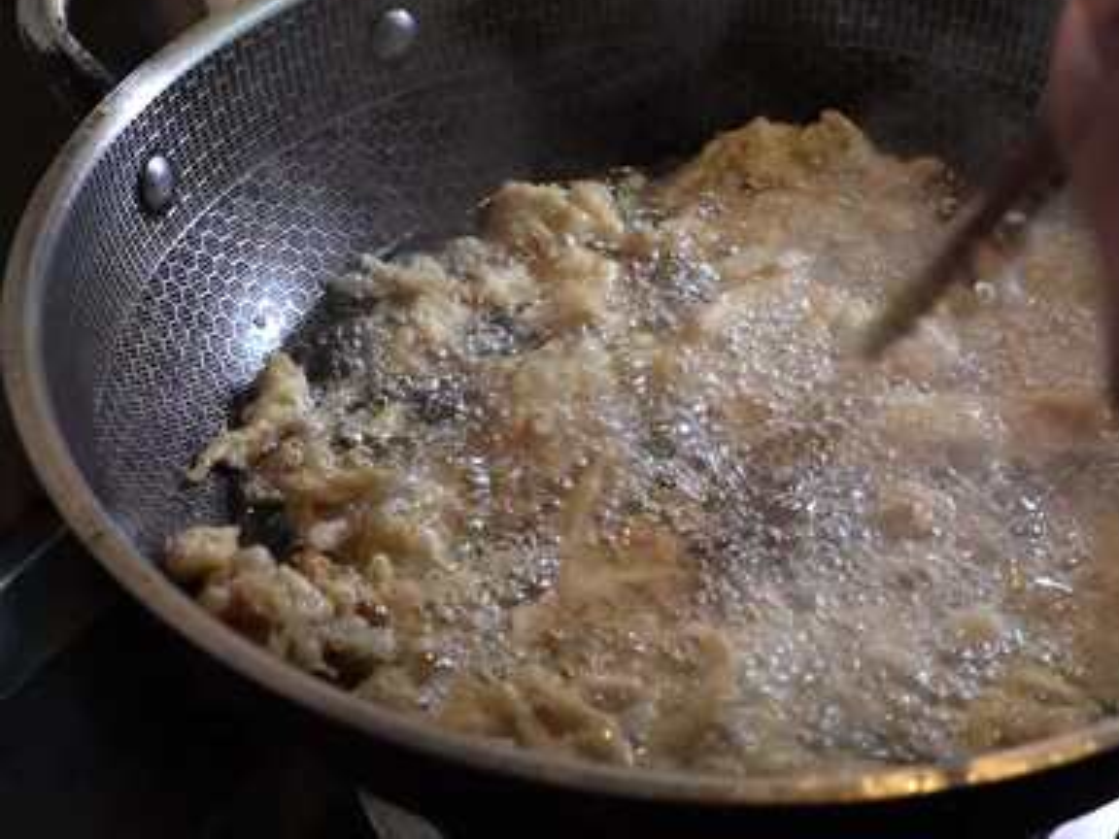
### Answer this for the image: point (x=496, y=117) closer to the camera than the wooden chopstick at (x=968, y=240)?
nope

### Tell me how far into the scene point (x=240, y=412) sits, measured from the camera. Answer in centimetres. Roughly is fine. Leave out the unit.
65

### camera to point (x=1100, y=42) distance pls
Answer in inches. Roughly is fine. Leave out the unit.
17

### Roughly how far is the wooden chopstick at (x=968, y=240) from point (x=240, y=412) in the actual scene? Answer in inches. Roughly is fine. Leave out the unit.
9

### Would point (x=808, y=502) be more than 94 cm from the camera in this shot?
nope

